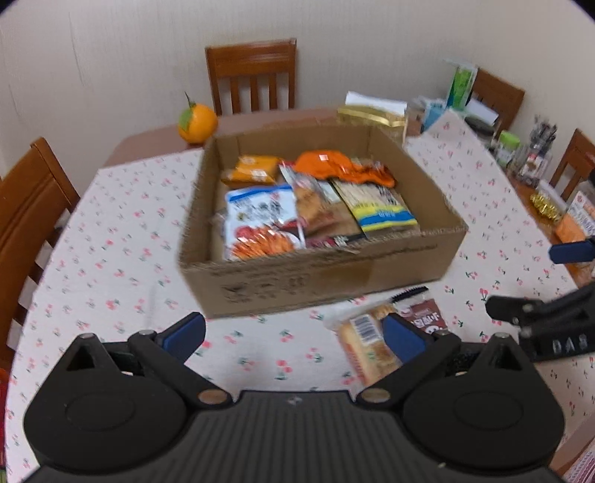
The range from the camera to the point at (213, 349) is 227 millimeters.
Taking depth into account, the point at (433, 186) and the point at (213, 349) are 271 millimeters apart.
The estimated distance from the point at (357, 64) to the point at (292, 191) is 1152 millimeters.
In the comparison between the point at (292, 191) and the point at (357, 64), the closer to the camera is the point at (292, 191).
